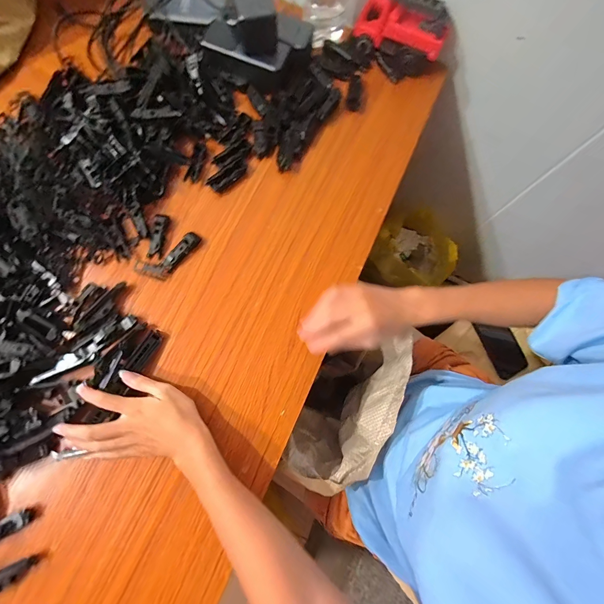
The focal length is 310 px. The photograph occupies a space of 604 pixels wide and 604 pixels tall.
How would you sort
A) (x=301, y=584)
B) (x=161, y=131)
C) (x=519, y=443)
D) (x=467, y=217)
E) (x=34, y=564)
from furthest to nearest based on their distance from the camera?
(x=467, y=217)
(x=161, y=131)
(x=34, y=564)
(x=301, y=584)
(x=519, y=443)

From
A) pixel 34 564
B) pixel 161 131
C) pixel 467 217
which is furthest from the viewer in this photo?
pixel 467 217

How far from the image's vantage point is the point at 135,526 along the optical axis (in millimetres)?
363

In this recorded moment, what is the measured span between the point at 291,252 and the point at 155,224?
0.19 metres

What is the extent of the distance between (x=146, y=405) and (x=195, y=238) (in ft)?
0.74

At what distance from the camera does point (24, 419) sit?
0.35 m

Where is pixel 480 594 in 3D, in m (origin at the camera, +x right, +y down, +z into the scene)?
(0.115, 0.189, 0.198)

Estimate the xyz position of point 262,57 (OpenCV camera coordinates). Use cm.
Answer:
(-6.2, -38.2, 47.9)

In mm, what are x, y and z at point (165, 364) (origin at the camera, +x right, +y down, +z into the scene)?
(-177, 81, 398)

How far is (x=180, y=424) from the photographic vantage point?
13.53 inches

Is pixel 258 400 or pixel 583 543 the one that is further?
pixel 258 400

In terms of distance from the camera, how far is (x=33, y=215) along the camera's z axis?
0.40m

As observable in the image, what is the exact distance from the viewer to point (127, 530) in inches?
14.23

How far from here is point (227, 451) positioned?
0.37 meters

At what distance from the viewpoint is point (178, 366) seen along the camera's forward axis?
0.40m

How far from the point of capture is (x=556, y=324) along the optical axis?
33.9 cm

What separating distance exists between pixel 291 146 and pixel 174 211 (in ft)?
0.65

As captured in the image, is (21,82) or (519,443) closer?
(519,443)

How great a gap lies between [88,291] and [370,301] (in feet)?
1.20

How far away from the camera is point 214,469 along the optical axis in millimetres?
327

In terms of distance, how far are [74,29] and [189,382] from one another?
2.035 feet

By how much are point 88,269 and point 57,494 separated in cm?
27.8

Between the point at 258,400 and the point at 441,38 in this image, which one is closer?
the point at 258,400
